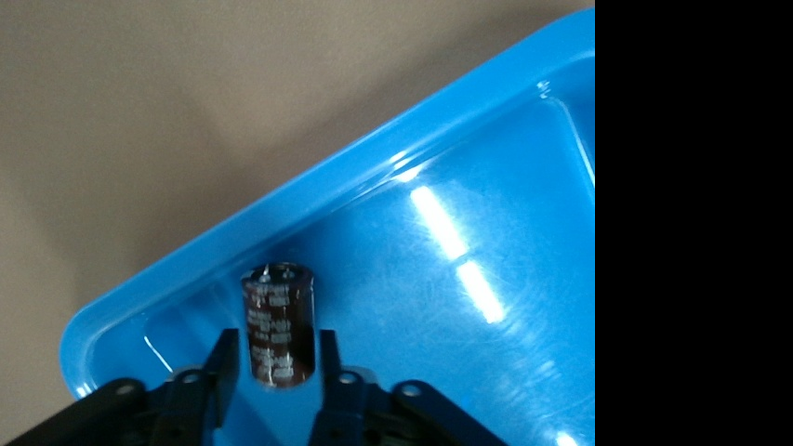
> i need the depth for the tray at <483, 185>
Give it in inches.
5.7 inches
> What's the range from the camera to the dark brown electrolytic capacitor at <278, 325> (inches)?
5.2 inches
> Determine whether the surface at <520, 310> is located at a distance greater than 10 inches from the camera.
no
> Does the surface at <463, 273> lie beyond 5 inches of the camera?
yes
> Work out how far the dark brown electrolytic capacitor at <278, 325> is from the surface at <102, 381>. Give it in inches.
3.4 inches
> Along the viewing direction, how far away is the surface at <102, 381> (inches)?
6.1 inches
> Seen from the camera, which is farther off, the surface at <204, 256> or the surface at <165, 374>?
the surface at <165, 374>
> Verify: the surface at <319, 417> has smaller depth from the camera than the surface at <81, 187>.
yes
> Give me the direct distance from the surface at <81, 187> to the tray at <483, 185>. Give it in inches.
6.9 inches
